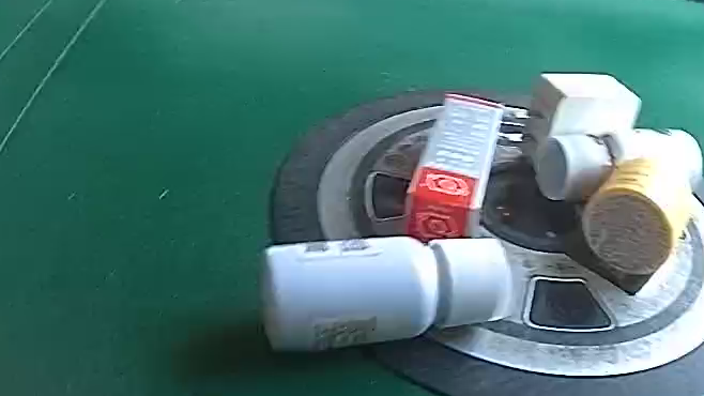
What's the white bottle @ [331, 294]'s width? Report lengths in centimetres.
approximately 3cm
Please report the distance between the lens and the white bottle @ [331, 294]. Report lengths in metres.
approximately 0.20m
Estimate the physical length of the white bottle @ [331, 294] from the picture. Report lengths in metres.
approximately 0.08m
